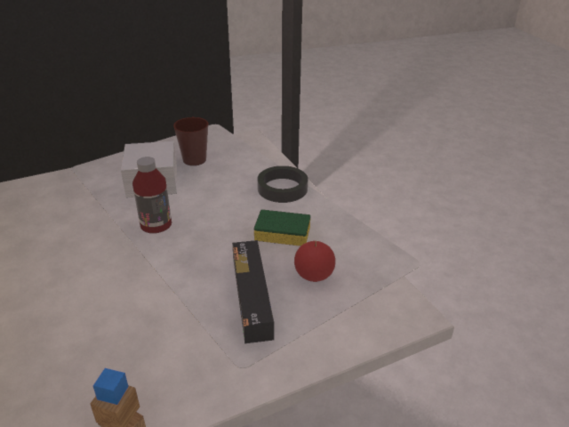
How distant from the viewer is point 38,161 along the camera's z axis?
1309 mm

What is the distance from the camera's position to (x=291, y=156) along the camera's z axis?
2.385 m

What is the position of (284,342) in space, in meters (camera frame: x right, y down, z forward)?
(0.001, 0.181, 0.750)

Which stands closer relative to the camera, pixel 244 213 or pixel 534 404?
pixel 244 213

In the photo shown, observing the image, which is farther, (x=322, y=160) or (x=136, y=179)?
(x=322, y=160)

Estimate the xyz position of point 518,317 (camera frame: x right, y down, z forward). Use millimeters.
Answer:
(849, 376, 1942)

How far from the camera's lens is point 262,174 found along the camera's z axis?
1.074 metres

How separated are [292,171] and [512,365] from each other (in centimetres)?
115.7

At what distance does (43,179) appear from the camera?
1103mm

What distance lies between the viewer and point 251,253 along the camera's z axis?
85.2cm

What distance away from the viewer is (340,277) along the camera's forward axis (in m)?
0.863

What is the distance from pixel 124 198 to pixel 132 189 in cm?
2.4

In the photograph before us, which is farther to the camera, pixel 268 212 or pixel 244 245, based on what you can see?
pixel 268 212

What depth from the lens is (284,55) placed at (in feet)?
7.193

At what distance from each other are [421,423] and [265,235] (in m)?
0.987

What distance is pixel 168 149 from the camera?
3.536ft

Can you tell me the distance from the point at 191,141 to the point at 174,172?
92 mm
